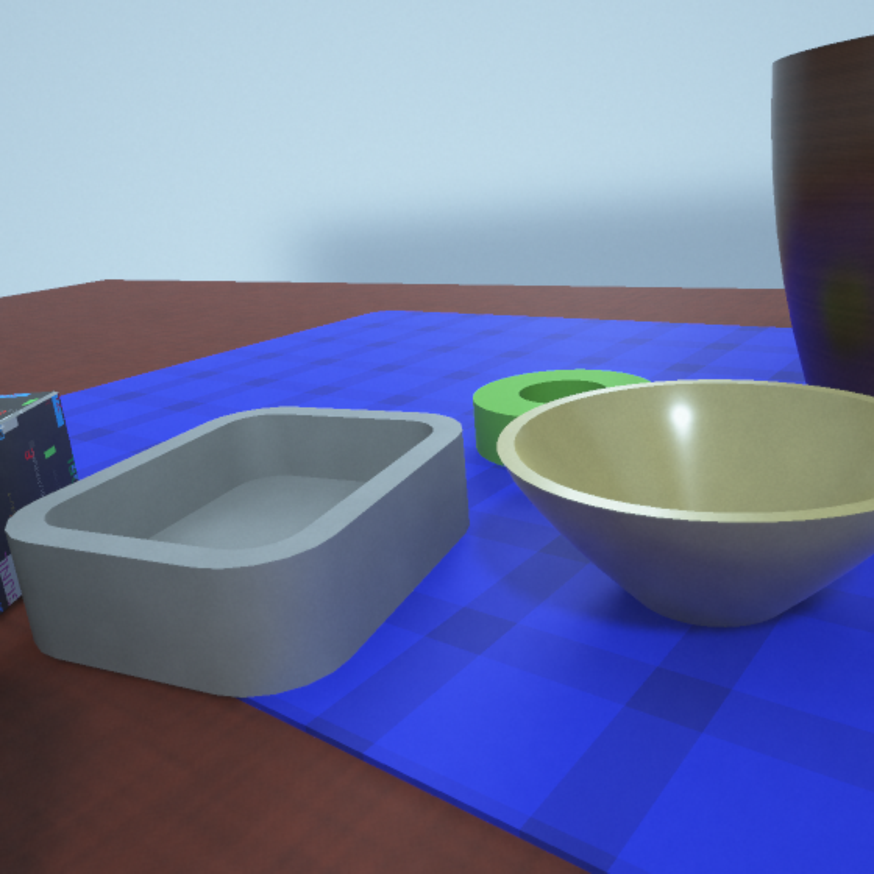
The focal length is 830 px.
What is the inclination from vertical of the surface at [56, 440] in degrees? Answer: 0
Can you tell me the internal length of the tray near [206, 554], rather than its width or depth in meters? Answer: 0.09
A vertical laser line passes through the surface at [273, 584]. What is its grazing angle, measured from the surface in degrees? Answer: 0
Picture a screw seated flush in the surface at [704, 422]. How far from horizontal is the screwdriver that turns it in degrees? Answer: 34
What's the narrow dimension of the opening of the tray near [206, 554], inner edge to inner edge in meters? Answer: 0.07
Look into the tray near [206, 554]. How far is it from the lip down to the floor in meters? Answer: 0.02
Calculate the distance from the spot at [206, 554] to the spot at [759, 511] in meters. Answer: 0.13
